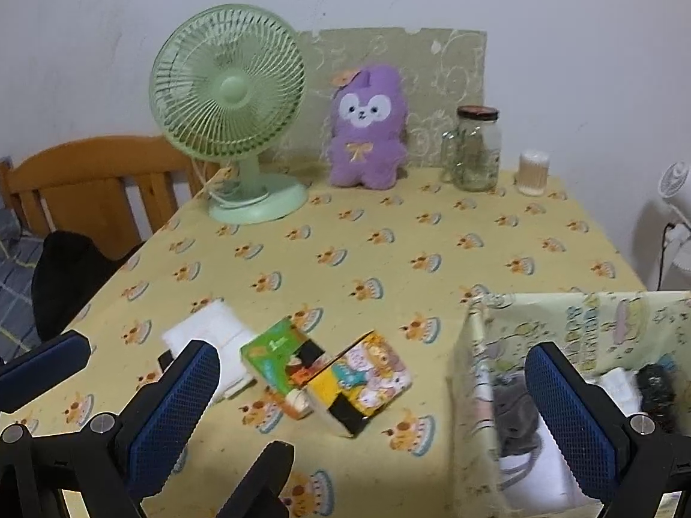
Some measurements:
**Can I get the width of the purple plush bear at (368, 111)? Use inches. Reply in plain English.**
From the image, the width of the purple plush bear at (368, 111) is estimated at 4.9 inches.

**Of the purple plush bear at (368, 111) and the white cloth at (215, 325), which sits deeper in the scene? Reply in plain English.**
Between the purple plush bear at (368, 111) and the white cloth at (215, 325), the object deeper in the scene is the purple plush bear.

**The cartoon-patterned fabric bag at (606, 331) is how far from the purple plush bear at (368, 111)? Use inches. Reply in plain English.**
Straight-line distance, the purple plush bear at (368, 111) to the cartoon-patterned fabric bag at (606, 331): 19.7 inches.

